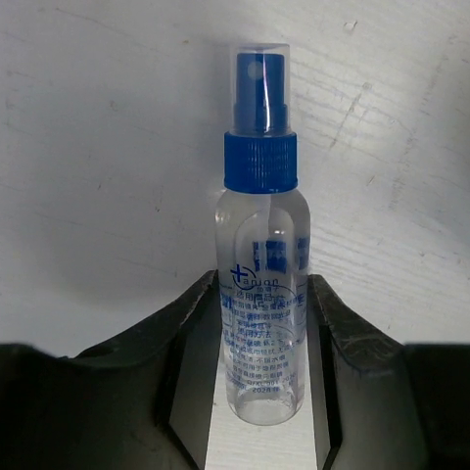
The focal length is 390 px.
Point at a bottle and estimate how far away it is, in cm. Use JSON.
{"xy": [261, 215], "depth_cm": 11.7}
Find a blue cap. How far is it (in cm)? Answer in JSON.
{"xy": [259, 146], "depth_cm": 11.1}
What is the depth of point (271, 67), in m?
0.109
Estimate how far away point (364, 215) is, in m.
0.151
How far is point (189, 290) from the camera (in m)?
0.122
